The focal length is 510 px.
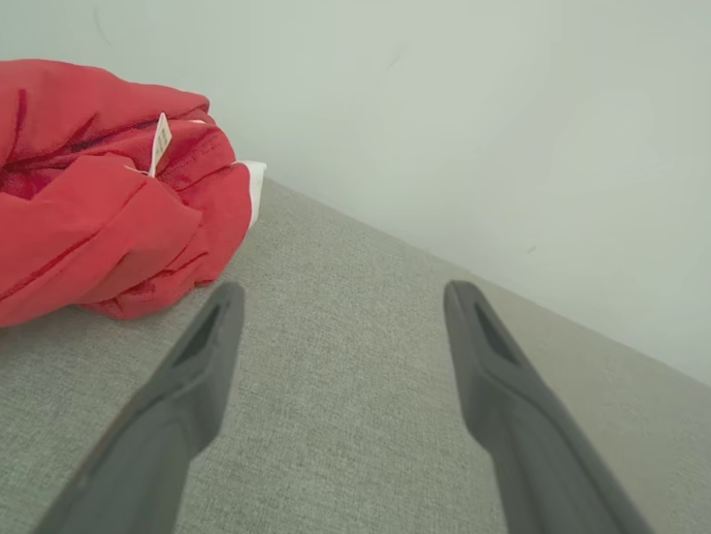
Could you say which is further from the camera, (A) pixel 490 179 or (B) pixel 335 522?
(A) pixel 490 179

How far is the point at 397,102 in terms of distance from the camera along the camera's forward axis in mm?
584

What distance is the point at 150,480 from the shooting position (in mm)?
64

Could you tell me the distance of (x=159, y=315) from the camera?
26.0cm

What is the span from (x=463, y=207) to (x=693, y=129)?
0.271 meters

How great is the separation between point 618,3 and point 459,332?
576mm

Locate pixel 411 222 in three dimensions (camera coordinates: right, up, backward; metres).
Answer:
(0.073, 0.057, -0.651)

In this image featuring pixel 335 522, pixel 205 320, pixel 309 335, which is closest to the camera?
pixel 205 320

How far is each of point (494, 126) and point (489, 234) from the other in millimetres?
138

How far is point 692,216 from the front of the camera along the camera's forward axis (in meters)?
0.624

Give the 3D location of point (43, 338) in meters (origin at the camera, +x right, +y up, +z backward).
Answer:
(-0.144, -0.033, -0.222)

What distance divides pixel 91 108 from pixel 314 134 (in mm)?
383

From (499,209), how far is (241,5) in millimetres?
384

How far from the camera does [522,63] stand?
0.557 m

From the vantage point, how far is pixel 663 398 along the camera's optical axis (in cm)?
45.5

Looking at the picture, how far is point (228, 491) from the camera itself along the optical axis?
0.675 ft

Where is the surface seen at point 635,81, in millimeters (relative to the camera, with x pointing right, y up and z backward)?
(310, 206, -558)

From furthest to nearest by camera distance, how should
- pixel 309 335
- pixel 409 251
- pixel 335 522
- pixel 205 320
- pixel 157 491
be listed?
pixel 409 251 > pixel 309 335 > pixel 335 522 > pixel 205 320 > pixel 157 491

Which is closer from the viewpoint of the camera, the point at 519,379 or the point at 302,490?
the point at 519,379

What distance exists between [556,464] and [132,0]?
642mm

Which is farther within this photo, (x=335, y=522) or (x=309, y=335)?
(x=309, y=335)

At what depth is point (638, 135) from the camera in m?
0.585

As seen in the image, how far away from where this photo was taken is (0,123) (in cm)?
20.0
